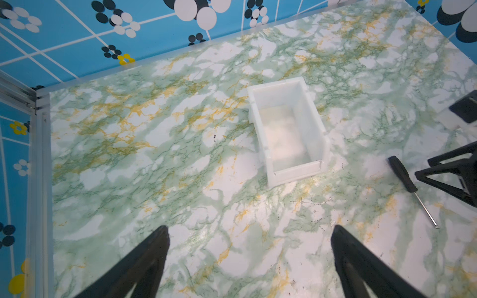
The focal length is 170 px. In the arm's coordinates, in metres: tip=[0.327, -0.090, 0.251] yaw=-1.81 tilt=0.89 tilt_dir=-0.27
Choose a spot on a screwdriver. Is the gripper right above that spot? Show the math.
Screwdriver: at (398, 168)
Where the gripper would land: (240, 223)
Offset right in the picture: about 0.327 m
Offset up in the picture: about 0.096 m
Picture right, in the arm's axes = (cos(yaw), sin(yaw)) = (cos(-1.81), sin(-1.81)) = (-0.237, -0.972)
Picture up, in the arm's axes = (-sin(yaw), cos(yaw)) = (0.972, -0.237)
Move = offset right * picture right + offset up * picture up = 0.327 * (-0.237, -0.972) + 0.096 * (0.972, -0.237) = (0.016, -0.341) m
Goal = tip + move = (0.327, -0.090) + (0.016, -0.341) = (0.343, -0.431) m
Length of the move = sqrt(0.016^2 + (-0.341)^2) = 0.341 m
Lined up (within 0.02 m)? 0.341 >= 0.02, so no
